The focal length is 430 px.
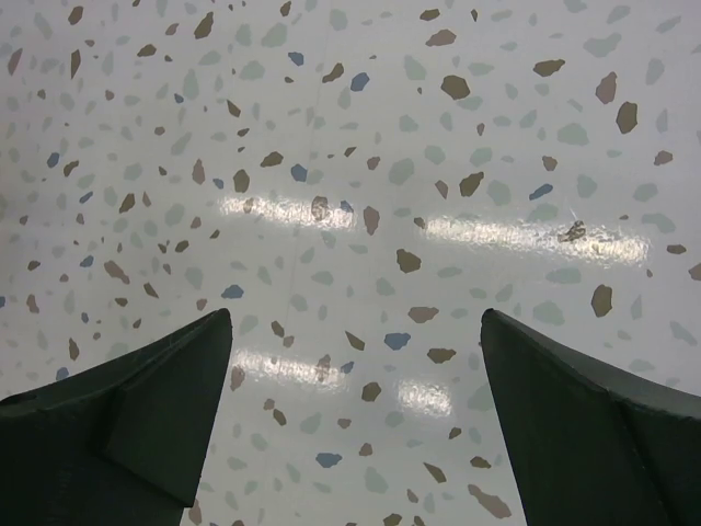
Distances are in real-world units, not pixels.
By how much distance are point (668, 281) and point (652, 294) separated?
12 mm

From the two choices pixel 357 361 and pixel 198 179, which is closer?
pixel 357 361

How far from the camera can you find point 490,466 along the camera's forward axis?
0.29m

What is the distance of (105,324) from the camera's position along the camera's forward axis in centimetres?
37.1

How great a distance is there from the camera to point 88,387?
82 millimetres

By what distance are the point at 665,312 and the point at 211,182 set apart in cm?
33.6

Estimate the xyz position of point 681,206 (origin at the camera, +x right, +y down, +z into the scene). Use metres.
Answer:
(0.201, -0.039, 0.265)

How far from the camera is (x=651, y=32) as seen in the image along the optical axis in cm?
27.3

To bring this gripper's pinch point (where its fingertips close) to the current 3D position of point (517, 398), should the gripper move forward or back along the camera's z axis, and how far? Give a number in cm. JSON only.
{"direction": "back", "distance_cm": 3.3}

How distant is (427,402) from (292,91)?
254 mm

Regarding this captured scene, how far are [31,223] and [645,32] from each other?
1.697 ft

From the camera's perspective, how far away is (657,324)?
26.6 cm

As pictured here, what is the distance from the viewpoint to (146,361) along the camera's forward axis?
0.10m

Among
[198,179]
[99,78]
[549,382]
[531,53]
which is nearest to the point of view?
[549,382]

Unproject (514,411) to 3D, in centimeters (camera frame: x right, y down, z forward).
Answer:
(4.3, 4.0, 12.0)

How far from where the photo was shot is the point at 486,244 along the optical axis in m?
0.29

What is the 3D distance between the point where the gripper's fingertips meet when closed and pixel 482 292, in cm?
16.7

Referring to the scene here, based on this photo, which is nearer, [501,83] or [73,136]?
[501,83]

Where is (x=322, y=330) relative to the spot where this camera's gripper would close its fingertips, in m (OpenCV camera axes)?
(-0.026, 0.027, 0.172)

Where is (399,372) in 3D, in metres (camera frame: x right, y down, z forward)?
(0.028, 0.072, 0.305)

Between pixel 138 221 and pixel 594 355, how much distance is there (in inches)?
14.37

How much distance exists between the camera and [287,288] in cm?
32.9

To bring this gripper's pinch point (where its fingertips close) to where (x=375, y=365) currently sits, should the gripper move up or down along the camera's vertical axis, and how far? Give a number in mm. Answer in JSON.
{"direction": "down", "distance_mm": 51}

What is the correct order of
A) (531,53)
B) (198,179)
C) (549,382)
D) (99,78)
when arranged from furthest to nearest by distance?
(99,78)
(198,179)
(531,53)
(549,382)

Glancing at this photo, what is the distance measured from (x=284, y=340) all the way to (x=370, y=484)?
0.12 metres

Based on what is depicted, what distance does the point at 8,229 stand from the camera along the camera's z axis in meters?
0.40
